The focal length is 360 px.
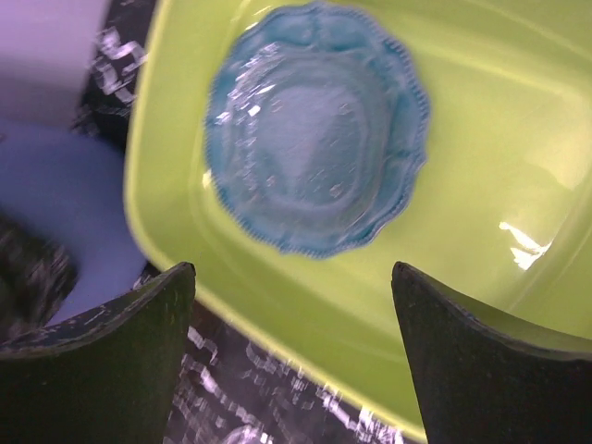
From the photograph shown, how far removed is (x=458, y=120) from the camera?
266 millimetres

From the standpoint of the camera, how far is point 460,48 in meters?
0.253

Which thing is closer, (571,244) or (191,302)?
(191,302)

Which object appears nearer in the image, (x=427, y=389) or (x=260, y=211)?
(x=427, y=389)

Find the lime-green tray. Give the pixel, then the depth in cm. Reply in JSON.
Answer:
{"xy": [518, 185], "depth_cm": 25.6}

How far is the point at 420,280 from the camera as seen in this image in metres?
0.120

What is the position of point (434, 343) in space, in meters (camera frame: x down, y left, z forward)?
(0.034, -0.039, 0.105)

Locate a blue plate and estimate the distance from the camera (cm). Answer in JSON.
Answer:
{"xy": [314, 153], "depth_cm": 31.8}

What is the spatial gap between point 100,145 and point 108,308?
34.9cm

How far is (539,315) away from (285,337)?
0.603ft

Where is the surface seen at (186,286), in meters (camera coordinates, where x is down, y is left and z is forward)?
(0.023, 0.043, 0.136)

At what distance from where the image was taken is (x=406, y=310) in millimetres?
132

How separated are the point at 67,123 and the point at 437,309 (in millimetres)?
521

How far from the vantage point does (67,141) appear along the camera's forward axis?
0.354 m

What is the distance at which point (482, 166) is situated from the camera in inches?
10.40

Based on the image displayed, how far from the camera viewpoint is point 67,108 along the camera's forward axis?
0.456 metres

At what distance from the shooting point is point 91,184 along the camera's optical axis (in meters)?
0.342

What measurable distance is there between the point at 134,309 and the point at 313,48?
0.265 m

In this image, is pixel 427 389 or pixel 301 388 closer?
pixel 427 389
